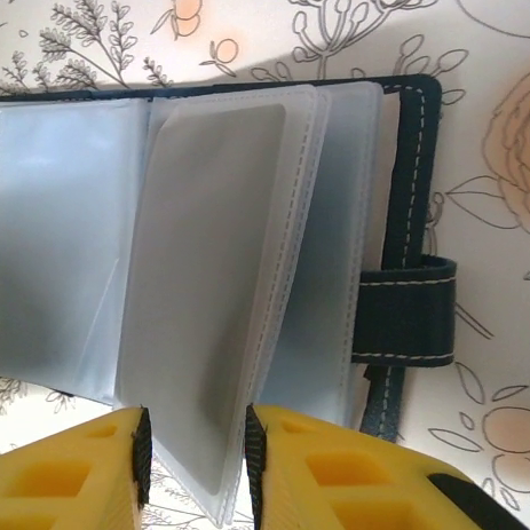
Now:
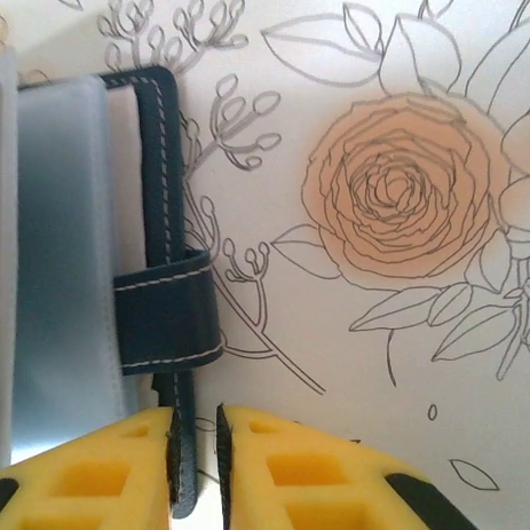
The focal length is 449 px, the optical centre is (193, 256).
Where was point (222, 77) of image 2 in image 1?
[408, 37]
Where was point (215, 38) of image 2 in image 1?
[404, 0]
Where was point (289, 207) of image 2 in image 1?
[468, 159]
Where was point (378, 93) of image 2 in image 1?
out of view
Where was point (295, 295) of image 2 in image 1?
[469, 243]
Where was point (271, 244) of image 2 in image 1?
[447, 194]
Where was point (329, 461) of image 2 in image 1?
on the gripper
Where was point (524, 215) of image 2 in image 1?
out of view
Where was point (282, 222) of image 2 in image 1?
[460, 173]
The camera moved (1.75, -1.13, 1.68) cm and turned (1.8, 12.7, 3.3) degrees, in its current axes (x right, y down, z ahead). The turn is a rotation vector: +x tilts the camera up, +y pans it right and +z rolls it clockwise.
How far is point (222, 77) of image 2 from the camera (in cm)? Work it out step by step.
In image 1: (408, 37)
Lens distortion: small
Without the rotation = (408, 37) rotated by (-1.8, -12.7, -3.3) degrees = (283, 61)
Disparity in x = 283 - 222 = 61 px
Pixels from centre = 283 - 193 = 90 px
Depth = (focal length × move right - pixels from centre × move ahead) / disparity = (449 × 1.75 - 90 × 1.68) / 61 = (785.75 - 151.2) / 61 = 634.55 / 61 = 10.4 cm
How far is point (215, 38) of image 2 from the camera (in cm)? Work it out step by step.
In image 1: (404, 0)
Lens distortion: small
Without the rotation = (404, 0) rotated by (-1.8, -12.7, -3.3) degrees = (277, 27)
Disparity in x = 277 - 215 = 62 px
Pixels from centre = 277 - 193 = 84 px
Depth = (focal length × move right - pixels from centre × move ahead) / disparity = (449 × 1.75 - 84 × 1.68) / 62 = (785.75 - 141.12) / 62 = 644.63 / 62 = 10.4 cm
